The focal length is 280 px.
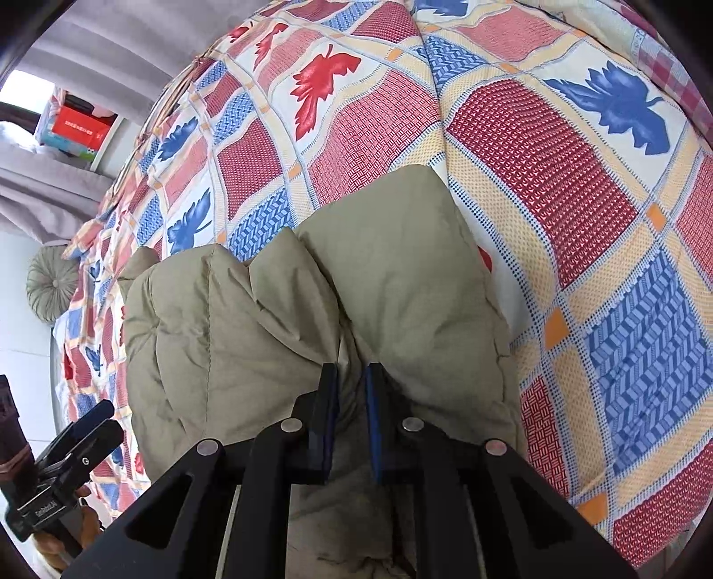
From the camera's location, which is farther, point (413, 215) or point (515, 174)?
point (515, 174)

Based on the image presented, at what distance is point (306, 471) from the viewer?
65mm

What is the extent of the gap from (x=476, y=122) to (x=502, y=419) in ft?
0.60

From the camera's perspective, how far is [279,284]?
4.79 inches

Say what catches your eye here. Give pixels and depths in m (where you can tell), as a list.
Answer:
- round cushion (51, 283)
- jacket (268, 334): 0.125 m
- red box (78, 127)

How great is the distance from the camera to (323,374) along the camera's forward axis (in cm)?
10.5

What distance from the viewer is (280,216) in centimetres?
25.3

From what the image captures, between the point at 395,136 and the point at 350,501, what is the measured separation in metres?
0.23

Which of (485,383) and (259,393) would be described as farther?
(259,393)

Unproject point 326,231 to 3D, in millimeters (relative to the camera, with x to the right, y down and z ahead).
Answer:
(-11, -35, 129)

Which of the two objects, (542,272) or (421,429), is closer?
(421,429)

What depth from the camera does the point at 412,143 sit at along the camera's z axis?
172mm

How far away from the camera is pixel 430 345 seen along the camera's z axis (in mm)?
99

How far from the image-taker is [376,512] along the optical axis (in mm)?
85

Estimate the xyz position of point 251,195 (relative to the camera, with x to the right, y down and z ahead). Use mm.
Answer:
(-116, -129, 293)

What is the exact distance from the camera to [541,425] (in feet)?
0.38

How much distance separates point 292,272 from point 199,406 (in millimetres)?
97

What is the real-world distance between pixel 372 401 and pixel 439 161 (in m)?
0.15
